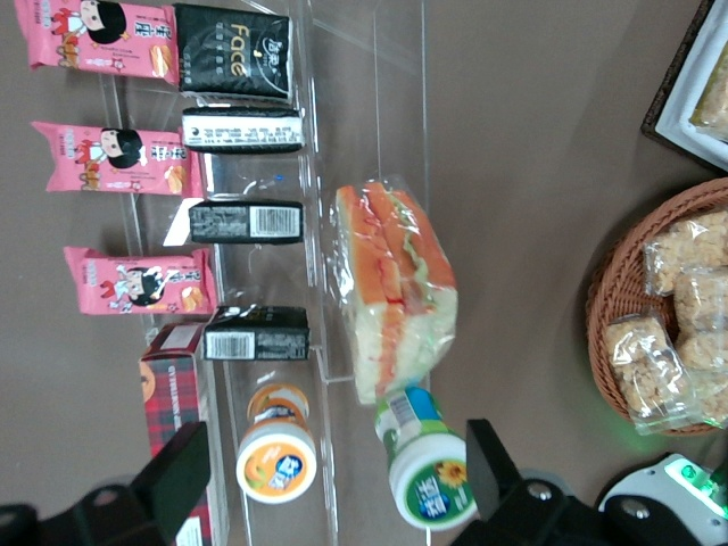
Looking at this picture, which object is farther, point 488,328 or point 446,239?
point 488,328

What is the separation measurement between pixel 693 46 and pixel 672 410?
14.53 inches

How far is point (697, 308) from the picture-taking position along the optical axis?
1.452 feet

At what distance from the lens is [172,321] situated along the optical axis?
17.03 inches

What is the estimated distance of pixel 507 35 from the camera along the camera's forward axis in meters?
0.42

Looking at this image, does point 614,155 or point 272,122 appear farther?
point 614,155

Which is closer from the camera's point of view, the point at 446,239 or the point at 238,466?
the point at 238,466

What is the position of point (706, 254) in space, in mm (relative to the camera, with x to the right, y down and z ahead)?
(354, -20, 455)

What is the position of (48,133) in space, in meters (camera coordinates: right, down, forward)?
(-0.246, -0.107, 0.332)

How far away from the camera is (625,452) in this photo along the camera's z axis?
0.56 m

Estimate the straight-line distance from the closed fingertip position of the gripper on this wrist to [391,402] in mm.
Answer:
165

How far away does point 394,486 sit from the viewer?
0.25 meters

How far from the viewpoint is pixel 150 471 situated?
0.355ft

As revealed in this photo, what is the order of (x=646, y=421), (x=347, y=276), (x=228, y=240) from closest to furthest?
(x=347, y=276) < (x=228, y=240) < (x=646, y=421)

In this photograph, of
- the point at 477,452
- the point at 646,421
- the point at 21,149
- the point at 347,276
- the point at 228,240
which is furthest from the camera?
the point at 646,421

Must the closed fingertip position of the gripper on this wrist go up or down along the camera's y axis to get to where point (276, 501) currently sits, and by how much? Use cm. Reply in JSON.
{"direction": "down", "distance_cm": 10.7}

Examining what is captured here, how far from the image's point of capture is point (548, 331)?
50.6 centimetres

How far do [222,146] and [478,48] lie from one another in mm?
283

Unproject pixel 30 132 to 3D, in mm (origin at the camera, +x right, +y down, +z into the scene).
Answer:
(-297, -124, 380)

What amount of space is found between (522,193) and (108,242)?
0.41m

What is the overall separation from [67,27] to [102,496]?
349 mm

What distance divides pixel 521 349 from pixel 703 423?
9.06 inches

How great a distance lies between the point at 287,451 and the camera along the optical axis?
0.30m

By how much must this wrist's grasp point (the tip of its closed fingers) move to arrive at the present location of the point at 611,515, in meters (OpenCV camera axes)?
(0.060, -0.003, -0.065)

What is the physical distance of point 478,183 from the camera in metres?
0.45

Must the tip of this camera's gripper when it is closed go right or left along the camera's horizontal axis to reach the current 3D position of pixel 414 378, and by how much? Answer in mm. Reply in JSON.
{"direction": "right", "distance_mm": 37}

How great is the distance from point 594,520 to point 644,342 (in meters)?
0.44
